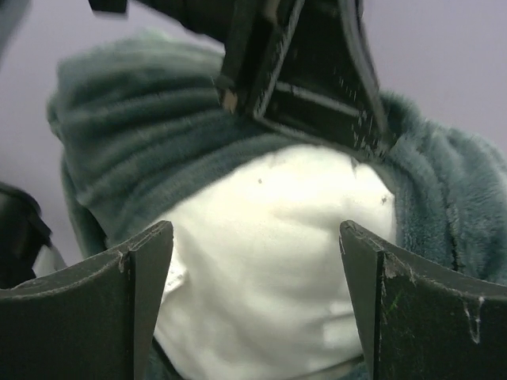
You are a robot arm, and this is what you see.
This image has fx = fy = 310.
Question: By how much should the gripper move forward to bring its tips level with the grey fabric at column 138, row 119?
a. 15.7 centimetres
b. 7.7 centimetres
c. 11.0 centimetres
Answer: b. 7.7 centimetres

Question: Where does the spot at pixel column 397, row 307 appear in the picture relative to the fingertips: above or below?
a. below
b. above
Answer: a. below

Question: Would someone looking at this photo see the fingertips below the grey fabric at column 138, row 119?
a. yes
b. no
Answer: a. yes

